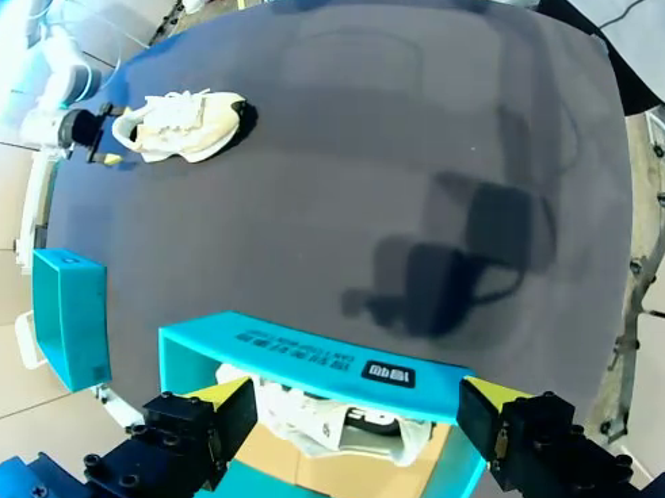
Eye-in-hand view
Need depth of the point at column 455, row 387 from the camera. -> 25.7 cm or so.
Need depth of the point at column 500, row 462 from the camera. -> 6.1 cm or so.
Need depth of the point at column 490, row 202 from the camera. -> 32.2 cm or so.
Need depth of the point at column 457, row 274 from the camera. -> 33.0 cm or so.
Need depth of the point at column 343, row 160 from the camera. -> 37.9 cm or so.
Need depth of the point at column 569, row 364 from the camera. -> 27.2 cm or so.
